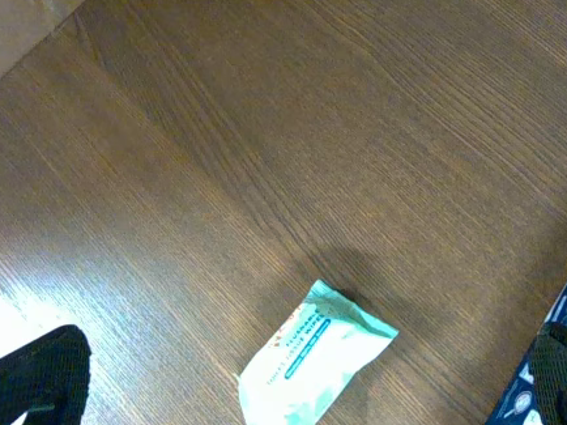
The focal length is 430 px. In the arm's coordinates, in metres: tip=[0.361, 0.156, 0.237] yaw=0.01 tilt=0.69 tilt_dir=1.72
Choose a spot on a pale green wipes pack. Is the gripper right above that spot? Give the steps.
Pale green wipes pack: at (332, 336)
Spot straight below the gripper: (356, 313)
Error right in the picture ≈ -0.016 m
Error up in the picture ≈ -0.015 m
Picture right, in the arm's axes = (cos(yaw), sin(yaw)) = (cos(0.01), sin(0.01)) = (1.000, 0.010)
Picture up, in the arm's axes = (-sin(yaw), cos(yaw)) = (-0.010, 1.000)
Move = error right × picture right + error up × picture up = -0.016 × (1.000, 0.010) + (-0.015) × (-0.010, 1.000) = (-0.016, -0.015) m
Goal = tip + move = (0.361, 0.156) + (-0.016, -0.015) = (0.345, 0.141) m
Distance to move = √((-0.016)² + (-0.015)²) = 0.022 m
Lined up (within 0.02 m)? 0.022 ≥ 0.02, so no
